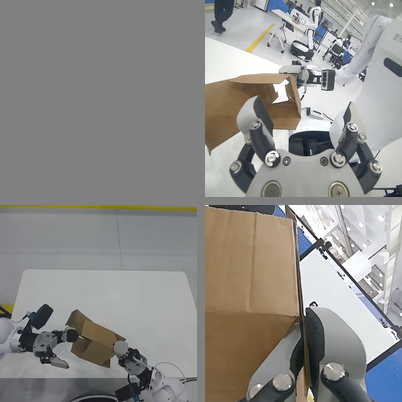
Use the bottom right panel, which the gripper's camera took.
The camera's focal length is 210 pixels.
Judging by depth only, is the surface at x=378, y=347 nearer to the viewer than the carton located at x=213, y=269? no
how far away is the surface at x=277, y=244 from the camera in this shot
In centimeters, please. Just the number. 14.2
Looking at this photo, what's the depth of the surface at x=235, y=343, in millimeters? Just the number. 123
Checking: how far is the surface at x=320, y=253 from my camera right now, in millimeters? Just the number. 2128
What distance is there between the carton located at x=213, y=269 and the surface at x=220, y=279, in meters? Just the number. 0.009
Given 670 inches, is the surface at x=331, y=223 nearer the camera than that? yes
